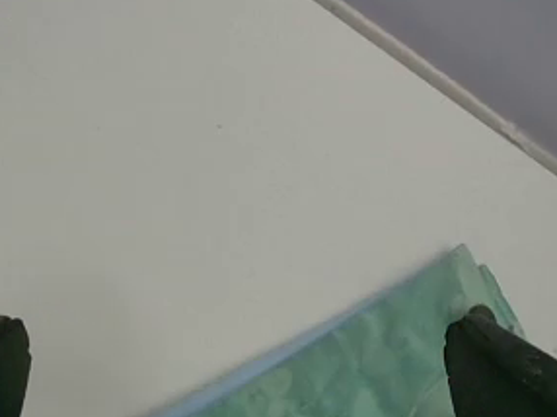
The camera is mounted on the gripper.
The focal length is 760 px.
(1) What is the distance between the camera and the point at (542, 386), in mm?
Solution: About 103 mm from the camera.
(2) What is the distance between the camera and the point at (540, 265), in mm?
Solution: It's 628 mm away.
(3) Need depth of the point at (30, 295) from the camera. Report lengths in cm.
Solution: The depth is 36.4 cm.
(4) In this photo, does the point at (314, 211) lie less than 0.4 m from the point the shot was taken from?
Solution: No.
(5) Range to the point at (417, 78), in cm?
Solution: Estimated at 65.4 cm.
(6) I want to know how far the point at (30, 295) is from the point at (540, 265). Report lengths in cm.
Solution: Looks like 42.7 cm.
